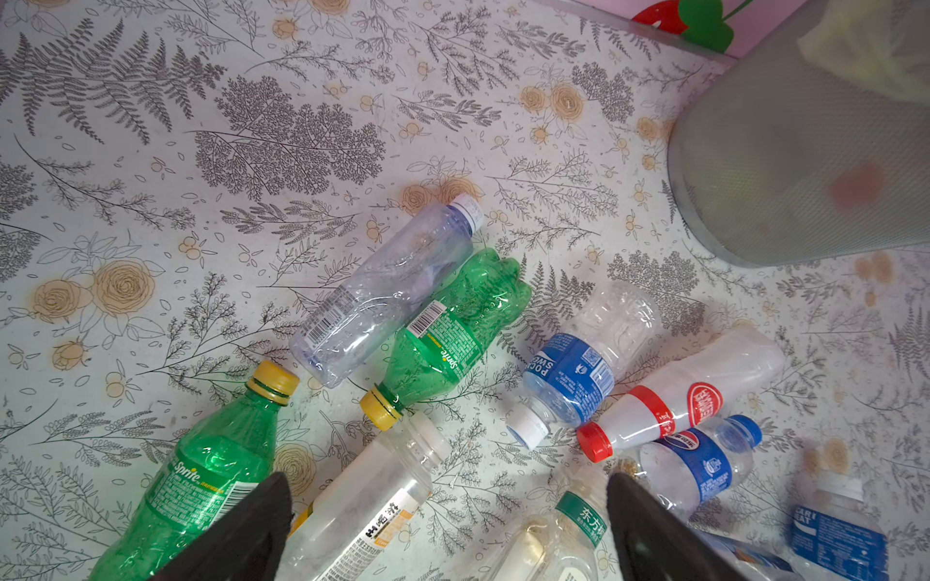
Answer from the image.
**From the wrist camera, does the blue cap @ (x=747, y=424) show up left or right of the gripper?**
Right.

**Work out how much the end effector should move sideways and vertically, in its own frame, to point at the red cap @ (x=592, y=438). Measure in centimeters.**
Right: 13.2 centimetres, down: 14.8 centimetres.

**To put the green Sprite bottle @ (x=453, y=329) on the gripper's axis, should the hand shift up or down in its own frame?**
Down.

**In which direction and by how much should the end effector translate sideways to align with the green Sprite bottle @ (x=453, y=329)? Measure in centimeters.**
Right: 0.4 centimetres.

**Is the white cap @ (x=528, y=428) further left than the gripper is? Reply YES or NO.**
NO.

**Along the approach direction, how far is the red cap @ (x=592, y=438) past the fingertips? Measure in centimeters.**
15.2 centimetres.

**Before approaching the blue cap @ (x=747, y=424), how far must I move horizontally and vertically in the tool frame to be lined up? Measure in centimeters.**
Right: 29.9 centimetres, down: 15.6 centimetres.

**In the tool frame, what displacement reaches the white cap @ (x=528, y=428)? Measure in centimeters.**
Right: 6.5 centimetres, down: 11.5 centimetres, forward: 13.3 centimetres.

